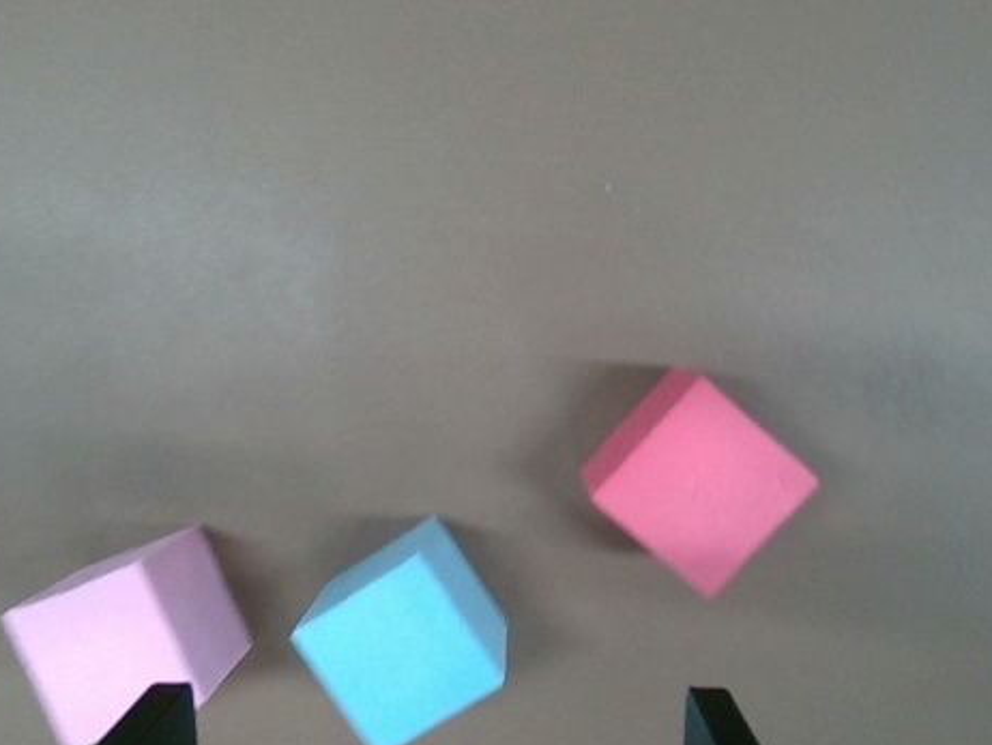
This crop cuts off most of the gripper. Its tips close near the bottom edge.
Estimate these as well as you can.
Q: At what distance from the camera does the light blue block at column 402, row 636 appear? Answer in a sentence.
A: The distance from the camera to the light blue block at column 402, row 636 comes out to 12.3 inches.
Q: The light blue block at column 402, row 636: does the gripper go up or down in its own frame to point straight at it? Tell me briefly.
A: It's down in the gripper's frame.
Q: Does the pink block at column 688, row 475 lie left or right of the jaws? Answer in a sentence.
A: To grasp the pink block at column 688, row 475, the jaws have to slide right.
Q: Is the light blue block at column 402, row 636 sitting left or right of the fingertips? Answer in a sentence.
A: In this image, the light blue block at column 402, row 636 sits on the gripper's left.
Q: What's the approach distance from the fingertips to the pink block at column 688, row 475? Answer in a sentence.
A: The remaining forward travel before the fingers are even with the pink block at column 688, row 475 is 5.6 inches.
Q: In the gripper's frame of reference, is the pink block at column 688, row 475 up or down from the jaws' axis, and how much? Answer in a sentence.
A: The gripper's vertical error to the pink block at column 688, row 475, expressed in its own frame, is 1.2 inches up.
